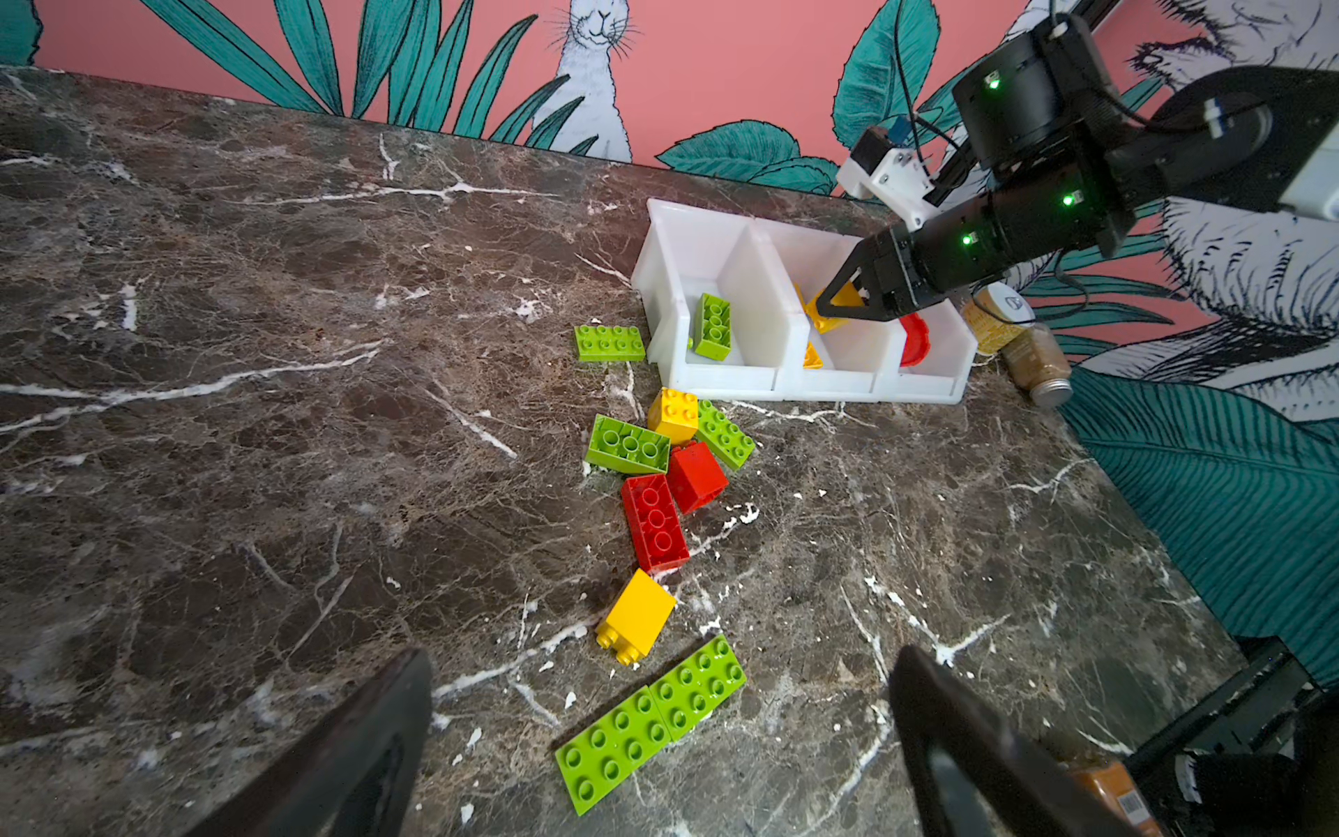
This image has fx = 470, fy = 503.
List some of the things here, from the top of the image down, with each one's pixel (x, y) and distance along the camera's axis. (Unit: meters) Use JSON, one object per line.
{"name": "white divided box", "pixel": [755, 265], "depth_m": 0.471}
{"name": "green toy brick", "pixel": [711, 335], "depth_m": 0.459}
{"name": "green toy brick", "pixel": [601, 343], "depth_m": 0.425}
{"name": "glass jar", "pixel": [1035, 360], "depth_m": 0.630}
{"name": "yellow toy brick", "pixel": [674, 414], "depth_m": 0.376}
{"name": "green toy brick", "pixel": [724, 438], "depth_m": 0.416}
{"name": "green toy brick", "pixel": [622, 447], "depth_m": 0.368}
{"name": "red toy brick", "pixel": [695, 477], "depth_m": 0.362}
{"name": "red toy brick", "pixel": [659, 541], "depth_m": 0.343}
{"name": "yellow toy brick", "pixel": [641, 612], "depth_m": 0.297}
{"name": "green toy brick", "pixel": [704, 681], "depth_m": 0.308}
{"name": "green toy brick", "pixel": [597, 760], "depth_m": 0.267}

